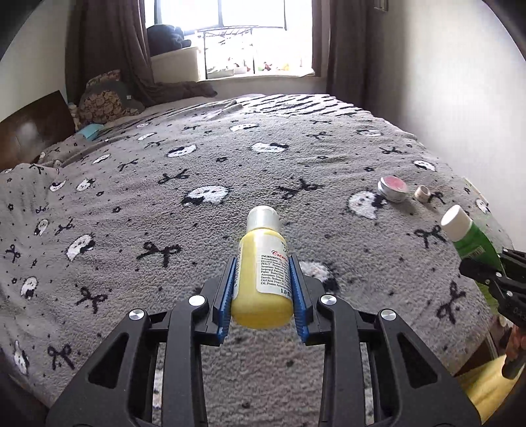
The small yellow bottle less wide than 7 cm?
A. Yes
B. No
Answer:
A
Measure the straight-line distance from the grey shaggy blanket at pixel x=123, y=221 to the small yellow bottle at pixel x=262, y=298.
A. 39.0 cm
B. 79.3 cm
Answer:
A
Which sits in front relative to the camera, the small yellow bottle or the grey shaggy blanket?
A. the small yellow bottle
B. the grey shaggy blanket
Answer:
A
